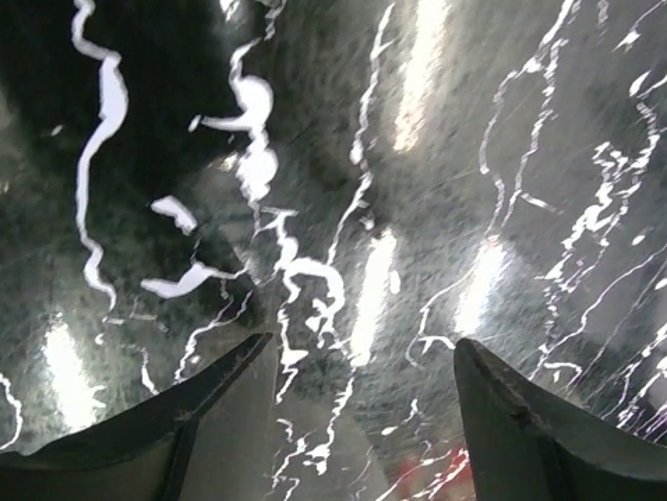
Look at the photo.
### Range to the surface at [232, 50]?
approximately 4.0 inches

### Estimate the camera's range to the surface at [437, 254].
approximately 6.3 inches

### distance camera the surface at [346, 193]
approximately 5.2 inches

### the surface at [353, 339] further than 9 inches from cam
no

